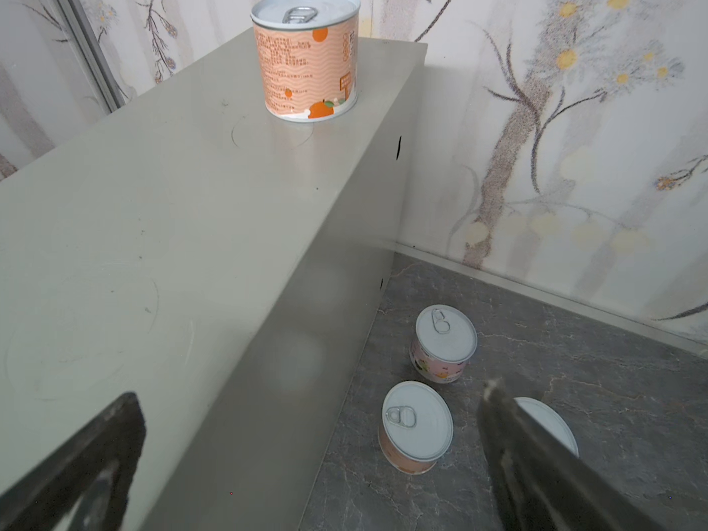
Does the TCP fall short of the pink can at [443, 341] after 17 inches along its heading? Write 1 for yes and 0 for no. 0
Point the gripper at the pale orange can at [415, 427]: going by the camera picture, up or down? down
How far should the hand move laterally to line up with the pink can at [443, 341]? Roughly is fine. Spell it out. right: seven inches
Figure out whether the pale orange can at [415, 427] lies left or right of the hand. right
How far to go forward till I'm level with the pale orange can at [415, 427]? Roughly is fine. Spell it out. seven inches
